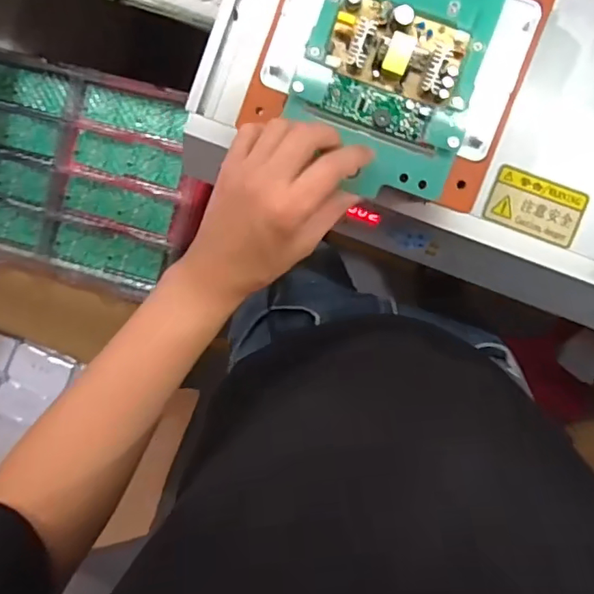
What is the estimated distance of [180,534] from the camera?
0.982ft

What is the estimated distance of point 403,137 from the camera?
15.76 inches

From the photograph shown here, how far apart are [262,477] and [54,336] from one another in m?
1.13

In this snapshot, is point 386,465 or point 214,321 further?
point 214,321

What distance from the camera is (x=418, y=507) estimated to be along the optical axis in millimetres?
348

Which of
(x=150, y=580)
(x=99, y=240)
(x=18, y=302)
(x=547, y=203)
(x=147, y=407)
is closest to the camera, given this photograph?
(x=150, y=580)

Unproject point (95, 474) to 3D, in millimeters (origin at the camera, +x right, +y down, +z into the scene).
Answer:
(-130, 110, 363)

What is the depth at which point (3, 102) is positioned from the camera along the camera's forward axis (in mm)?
919

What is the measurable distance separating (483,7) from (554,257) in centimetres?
22.1

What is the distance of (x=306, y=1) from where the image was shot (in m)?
0.39

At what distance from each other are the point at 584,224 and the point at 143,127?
72.1 cm

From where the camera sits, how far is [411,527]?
1.132 feet

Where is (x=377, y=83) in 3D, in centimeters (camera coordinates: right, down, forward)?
(6.3, -16.6, 39.2)

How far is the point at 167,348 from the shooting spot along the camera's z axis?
0.38m

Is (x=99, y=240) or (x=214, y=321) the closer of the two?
(x=214, y=321)

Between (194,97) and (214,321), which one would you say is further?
(194,97)

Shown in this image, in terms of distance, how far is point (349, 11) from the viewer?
14.92 inches

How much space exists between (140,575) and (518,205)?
1.296 feet

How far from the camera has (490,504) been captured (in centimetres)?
34.6

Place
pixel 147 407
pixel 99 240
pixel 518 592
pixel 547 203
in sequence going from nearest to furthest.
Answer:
1. pixel 518 592
2. pixel 147 407
3. pixel 547 203
4. pixel 99 240

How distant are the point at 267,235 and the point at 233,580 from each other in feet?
0.64

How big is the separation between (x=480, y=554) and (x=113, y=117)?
0.84 meters

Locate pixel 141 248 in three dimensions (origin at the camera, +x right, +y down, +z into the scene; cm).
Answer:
(-28.0, -9.2, 95.5)
